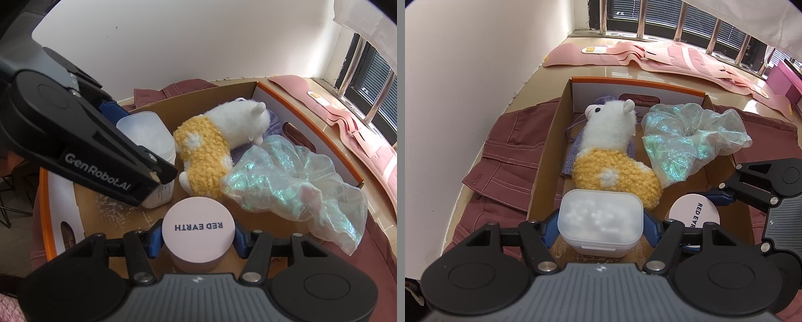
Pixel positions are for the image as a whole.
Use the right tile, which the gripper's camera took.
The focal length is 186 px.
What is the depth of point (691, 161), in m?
0.180
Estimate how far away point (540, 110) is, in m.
0.305
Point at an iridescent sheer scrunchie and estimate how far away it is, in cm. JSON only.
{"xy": [687, 138], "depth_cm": 19.5}
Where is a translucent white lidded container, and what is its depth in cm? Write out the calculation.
Pixel: (601, 220)
Opposite edges: (557, 220), (643, 226)
Size in the image = √((643 − 557)² + (226 − 220)²) = 86 px
Real size ≈ 6.1 cm
Distance = focal length × real size ÷ size in the image = 186 × 6.1 ÷ 86 = 13.2 cm
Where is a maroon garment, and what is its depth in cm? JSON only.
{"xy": [504, 158], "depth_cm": 25.6}
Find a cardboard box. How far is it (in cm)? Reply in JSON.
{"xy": [544, 158], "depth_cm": 18.6}
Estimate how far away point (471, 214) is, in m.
0.214
